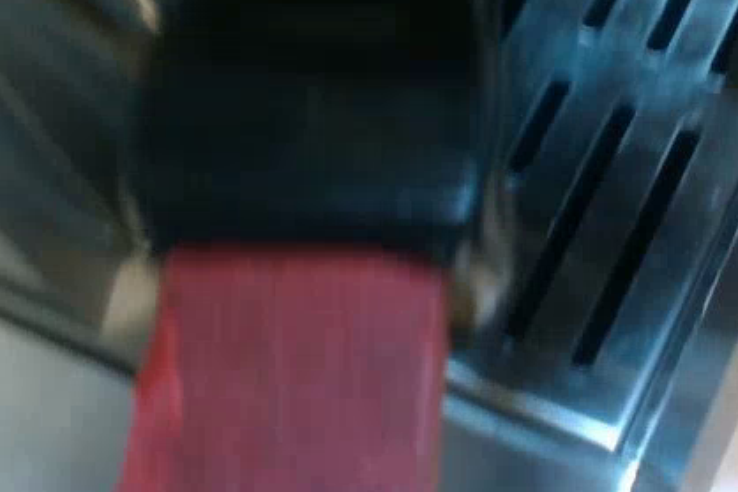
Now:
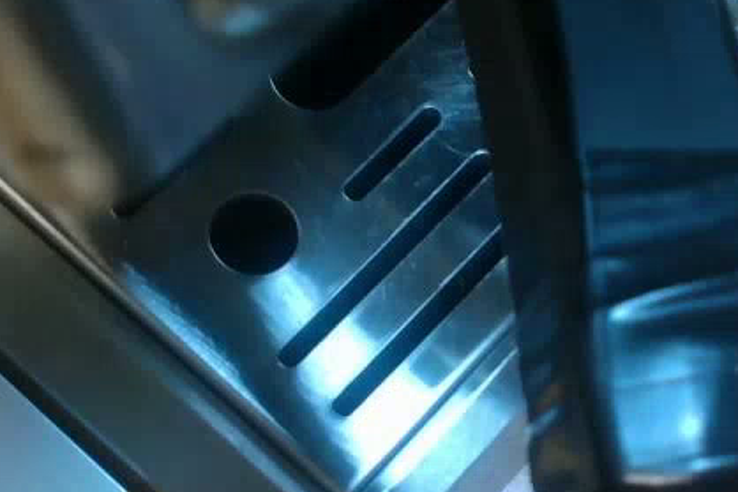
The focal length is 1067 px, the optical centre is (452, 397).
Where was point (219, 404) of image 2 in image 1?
[461, 394]
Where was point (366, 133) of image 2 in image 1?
[506, 103]
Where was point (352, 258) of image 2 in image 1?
[535, 219]
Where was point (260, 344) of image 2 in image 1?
[479, 326]
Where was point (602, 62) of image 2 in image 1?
out of view
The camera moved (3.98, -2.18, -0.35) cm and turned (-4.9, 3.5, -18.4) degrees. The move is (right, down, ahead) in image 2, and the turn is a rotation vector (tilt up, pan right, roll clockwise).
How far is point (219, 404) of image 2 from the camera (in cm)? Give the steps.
In image 1: (461, 394)
Lens distortion: small
Corrected for the turn = (461, 394) rotated by (4.9, -3.5, 18.4) degrees = (412, 297)
Parallax in x = 412 - 219 = 193 px
Pixels from centre = 412 - 452 = -40 px
Depth = (focal length × move right - pixels from centre × move ahead) / parallax = (1067 × 3.98 - (-40) × (-0.35)) / 193 = (4246.66 - 14) / 193 = 4232.66 / 193 = 21.9 cm
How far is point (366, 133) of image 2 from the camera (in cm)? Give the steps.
In image 1: (506, 103)
Lens distortion: small
Corrected for the turn = (506, 103) rotated by (4.9, -3.5, 18.4) degrees = (549, 28)
Parallax in x = 549 - 366 = 183 px
Pixels from centre = 549 - 452 = 97 px
Depth = (focal length × move right - pixels from centre × move ahead) / parallax = (1067 × 3.98 - 97 × (-0.35)) / 183 = (4246.66 - (-33.95)) / 183 = 4280.61 / 183 = 23.4 cm
